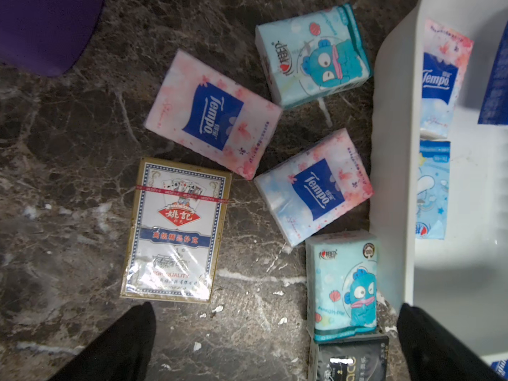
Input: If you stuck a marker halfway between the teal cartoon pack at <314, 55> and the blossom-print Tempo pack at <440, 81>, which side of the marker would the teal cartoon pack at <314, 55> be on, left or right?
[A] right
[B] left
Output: B
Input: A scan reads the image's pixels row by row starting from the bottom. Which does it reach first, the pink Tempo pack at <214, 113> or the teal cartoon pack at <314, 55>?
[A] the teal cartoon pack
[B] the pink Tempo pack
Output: B
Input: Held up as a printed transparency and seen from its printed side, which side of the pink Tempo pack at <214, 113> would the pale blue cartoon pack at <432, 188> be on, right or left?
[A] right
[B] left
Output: A
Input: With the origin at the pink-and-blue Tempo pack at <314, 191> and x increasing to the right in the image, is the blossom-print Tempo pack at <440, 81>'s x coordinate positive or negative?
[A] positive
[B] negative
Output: A
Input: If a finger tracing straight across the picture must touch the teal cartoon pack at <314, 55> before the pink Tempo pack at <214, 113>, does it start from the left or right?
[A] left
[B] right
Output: B
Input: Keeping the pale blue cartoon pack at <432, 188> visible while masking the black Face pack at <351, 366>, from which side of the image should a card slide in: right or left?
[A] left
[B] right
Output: A
